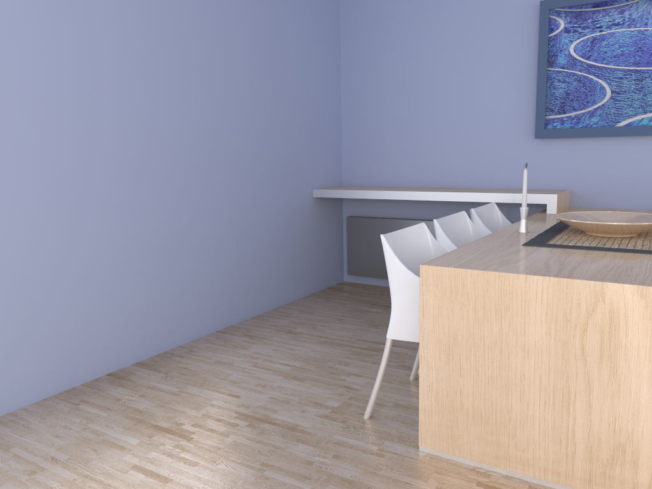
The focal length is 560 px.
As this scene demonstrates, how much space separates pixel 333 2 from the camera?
4539 millimetres

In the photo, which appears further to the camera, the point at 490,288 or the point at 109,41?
the point at 109,41

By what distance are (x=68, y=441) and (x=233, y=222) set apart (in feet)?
5.83

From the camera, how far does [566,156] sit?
3877mm

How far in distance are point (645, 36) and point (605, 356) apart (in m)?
2.62

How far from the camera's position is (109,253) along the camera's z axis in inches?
115

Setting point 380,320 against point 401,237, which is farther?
point 380,320

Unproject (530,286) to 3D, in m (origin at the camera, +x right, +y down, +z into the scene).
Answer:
(0.66, 0.14, 1.83)

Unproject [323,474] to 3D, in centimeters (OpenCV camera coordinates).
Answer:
(-1, 81, 200)

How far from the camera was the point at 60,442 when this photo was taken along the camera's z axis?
226 cm

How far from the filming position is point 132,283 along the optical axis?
3057 mm

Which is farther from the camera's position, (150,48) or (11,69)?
(150,48)

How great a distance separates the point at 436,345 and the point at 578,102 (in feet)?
8.13

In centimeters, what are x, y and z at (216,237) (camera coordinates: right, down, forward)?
(-70, -4, 358)

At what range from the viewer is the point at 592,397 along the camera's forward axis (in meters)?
1.78

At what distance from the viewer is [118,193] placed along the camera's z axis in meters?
2.94

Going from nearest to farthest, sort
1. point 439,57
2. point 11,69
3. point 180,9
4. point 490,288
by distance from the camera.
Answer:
point 490,288
point 11,69
point 180,9
point 439,57

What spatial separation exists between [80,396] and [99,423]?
0.34 m

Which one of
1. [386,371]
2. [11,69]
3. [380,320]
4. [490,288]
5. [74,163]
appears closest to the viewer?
[490,288]

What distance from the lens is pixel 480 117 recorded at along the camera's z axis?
4150 mm

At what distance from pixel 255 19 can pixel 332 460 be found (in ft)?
9.45

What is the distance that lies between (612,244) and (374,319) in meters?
1.77

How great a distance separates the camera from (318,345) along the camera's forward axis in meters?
3.34
